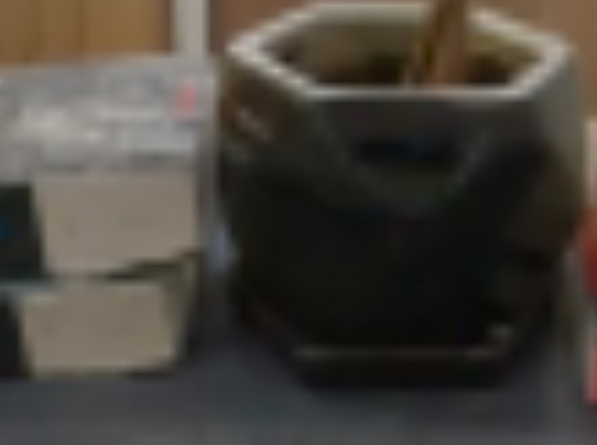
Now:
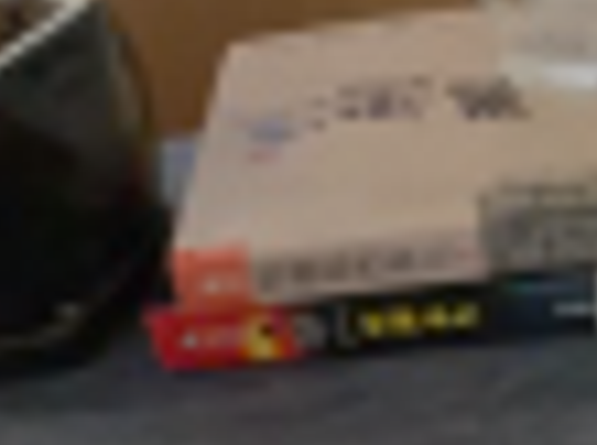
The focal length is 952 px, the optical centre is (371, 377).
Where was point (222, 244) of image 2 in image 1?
out of view
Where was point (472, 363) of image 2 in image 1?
out of view
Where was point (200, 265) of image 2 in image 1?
out of view
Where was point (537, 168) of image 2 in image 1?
out of view
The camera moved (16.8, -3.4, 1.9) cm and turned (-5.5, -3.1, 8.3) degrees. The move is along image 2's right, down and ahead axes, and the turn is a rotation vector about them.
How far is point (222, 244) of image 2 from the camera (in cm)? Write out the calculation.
Match in image 1: out of view, so can't triangulate
Depth by eye ≈ 28.9 cm
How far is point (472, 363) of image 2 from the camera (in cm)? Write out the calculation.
Match in image 1: out of view, so can't triangulate
Depth by eye ≈ 30.6 cm
